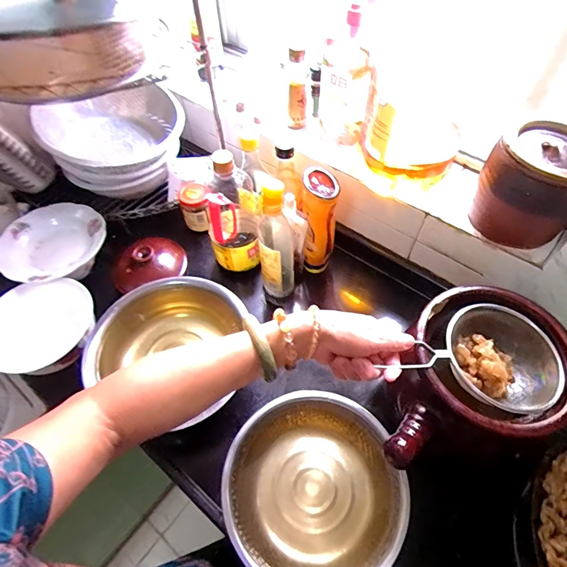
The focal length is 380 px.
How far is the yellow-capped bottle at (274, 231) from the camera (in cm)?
65.9
